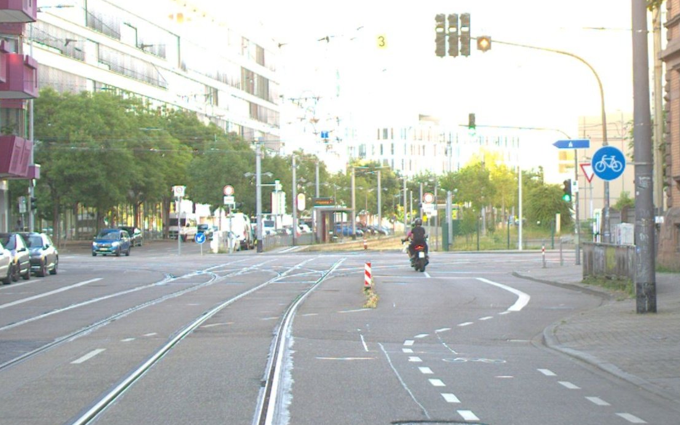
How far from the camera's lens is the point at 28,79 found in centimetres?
7197

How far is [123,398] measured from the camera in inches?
743

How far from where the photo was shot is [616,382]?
875 inches

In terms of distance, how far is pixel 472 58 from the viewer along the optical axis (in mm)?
52131

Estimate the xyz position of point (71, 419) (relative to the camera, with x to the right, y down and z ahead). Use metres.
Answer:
(-2.16, 1.65, 16.87)

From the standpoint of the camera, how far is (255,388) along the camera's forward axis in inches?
775

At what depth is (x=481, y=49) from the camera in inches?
2051

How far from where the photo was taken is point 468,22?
52037 mm

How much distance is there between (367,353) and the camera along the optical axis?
26.2 m

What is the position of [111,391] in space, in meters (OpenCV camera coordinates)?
(-2.14, 1.66, 19.71)

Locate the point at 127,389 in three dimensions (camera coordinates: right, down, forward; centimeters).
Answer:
(-200, 165, 1979)

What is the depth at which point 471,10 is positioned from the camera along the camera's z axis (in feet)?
171
